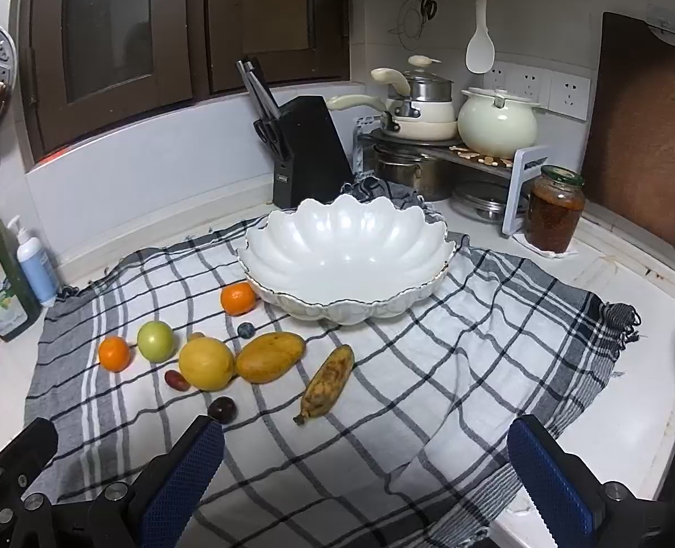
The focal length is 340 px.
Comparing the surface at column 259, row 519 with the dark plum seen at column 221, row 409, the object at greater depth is the dark plum seen at column 221, row 409.
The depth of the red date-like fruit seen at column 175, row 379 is 13.1 inches.
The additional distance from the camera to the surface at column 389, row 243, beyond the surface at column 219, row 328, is 4.7 inches.
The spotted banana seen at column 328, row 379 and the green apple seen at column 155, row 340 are 8.2 inches apart.
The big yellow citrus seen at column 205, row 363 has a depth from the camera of 12.3 inches.
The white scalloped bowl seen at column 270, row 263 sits 19.4 inches from the camera.
